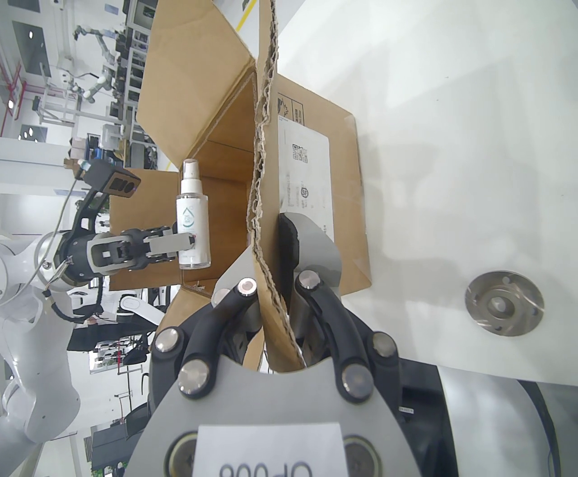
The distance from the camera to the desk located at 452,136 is 20 cm.
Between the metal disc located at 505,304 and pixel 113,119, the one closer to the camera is the metal disc located at 505,304.
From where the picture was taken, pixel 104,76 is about 391 cm away.
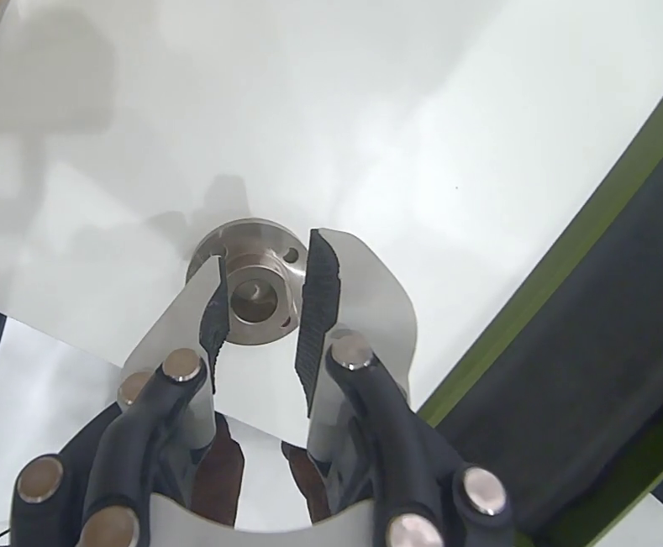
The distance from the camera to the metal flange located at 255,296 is 17 cm.
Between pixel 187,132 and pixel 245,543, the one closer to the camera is pixel 245,543.
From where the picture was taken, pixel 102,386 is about 48 cm away.
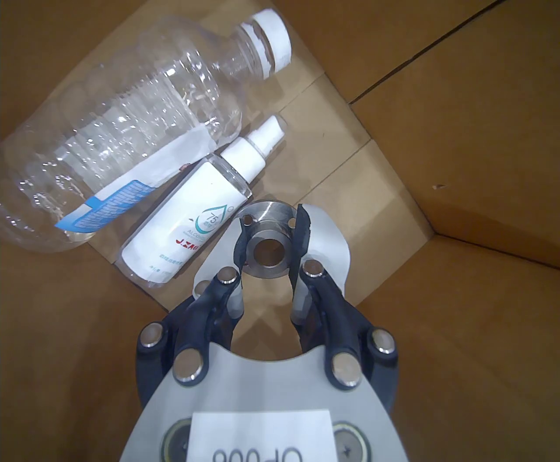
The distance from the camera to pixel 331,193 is 17 cm.
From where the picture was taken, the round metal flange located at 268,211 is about 13 cm away.
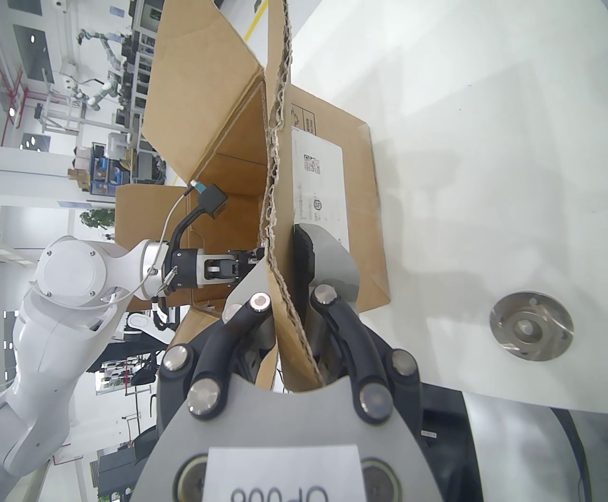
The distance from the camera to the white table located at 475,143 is 20 cm.
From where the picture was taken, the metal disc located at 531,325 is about 17 cm away.
